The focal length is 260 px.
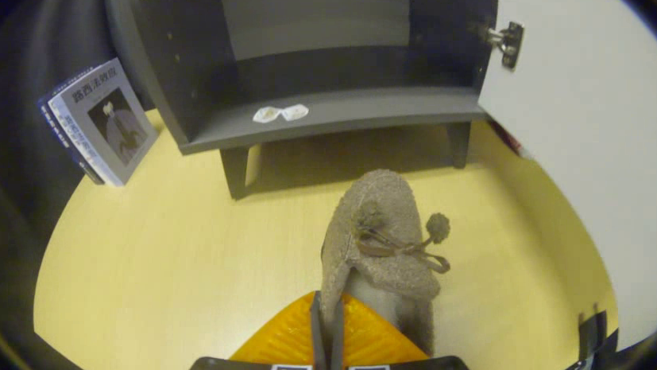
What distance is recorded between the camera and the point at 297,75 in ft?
1.155

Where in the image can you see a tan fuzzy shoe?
(381,251)

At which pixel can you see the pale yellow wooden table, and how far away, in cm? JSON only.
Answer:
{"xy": [159, 266], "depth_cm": 27.8}

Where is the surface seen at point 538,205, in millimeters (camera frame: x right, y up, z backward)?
(321, -31, -303)

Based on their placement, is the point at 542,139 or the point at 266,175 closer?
the point at 542,139

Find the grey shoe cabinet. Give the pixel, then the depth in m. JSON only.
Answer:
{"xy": [326, 44], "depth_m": 0.467}

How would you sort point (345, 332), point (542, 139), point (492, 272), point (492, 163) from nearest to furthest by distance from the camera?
point (345, 332) → point (542, 139) → point (492, 272) → point (492, 163)

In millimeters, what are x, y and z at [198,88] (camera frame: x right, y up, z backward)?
(-159, 137, -271)

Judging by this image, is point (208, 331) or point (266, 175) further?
point (266, 175)

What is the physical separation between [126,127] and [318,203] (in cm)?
44.0

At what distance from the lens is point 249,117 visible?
10.54 inches

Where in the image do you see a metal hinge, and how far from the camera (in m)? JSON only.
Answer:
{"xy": [507, 42], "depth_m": 0.176}

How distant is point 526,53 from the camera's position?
15.9 cm

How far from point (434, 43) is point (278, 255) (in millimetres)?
456

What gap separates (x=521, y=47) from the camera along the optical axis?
160mm

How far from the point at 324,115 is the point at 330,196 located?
0.416 feet

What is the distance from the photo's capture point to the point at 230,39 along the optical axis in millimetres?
420

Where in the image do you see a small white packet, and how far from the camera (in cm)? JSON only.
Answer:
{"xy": [287, 113], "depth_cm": 26.6}

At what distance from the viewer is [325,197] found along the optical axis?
0.337 meters

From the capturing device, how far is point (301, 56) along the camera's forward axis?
42.6 cm

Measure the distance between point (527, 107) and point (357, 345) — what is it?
264mm

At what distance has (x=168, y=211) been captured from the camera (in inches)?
13.67

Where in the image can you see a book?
[99, 123]
